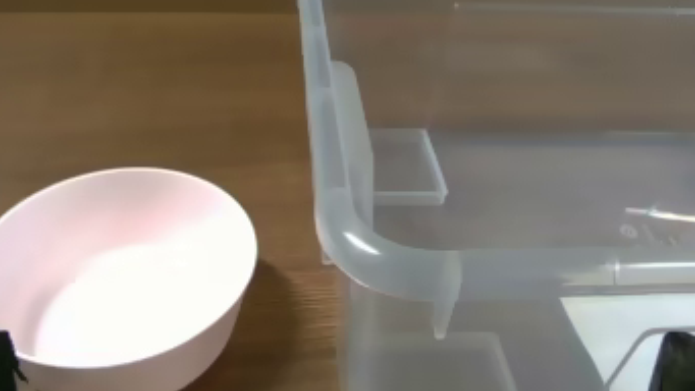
### What's the depth of the point at (693,5) in this frame?
A: 7.7 inches B: 3.7 inches C: 16.1 inches D: 33.5 inches
C: 16.1 inches

### What is the true 3D distance from the point at (693,5) to the point at (675,3), in inches?
0.5 inches

### Find the distance between the point at (675,3) and the camera.
A: 16.0 inches B: 4.6 inches C: 6.9 inches D: 10.5 inches
A: 16.0 inches

### Give me the direct distance from the point at (575,286) to the point at (347,328).
A: 3.2 inches B: 2.0 inches
A: 3.2 inches

### What's the distance between the point at (569,145) and the point at (376,306)?
A: 43.8 inches B: 23.3 inches C: 12.4 inches D: 6.6 inches
C: 12.4 inches

### From the camera, how far is the point at (131,231)?
A: 19.0 inches B: 13.2 inches C: 27.5 inches D: 9.1 inches
B: 13.2 inches

### Check whether the point at (347,328) lies at a greater depth than the point at (575,286).
A: Yes B: No
A: Yes

### Between the point at (376,306) and the point at (569,145), which is at greater depth?
A: the point at (376,306) B: the point at (569,145)
B: the point at (569,145)

